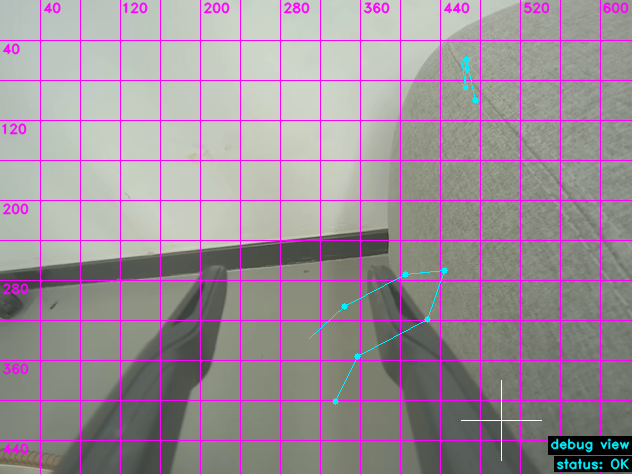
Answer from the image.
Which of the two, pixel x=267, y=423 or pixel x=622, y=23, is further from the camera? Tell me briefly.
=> I'd go with pixel x=267, y=423.
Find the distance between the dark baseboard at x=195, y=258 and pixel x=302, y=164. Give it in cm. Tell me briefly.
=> Best guess: 24.9 cm.
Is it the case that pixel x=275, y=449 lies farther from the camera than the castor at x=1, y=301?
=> No.
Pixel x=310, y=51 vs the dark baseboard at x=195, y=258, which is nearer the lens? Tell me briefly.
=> Pixel x=310, y=51 is in front.
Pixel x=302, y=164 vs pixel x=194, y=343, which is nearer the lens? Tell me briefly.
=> pixel x=194, y=343
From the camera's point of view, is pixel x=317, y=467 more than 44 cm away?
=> No.
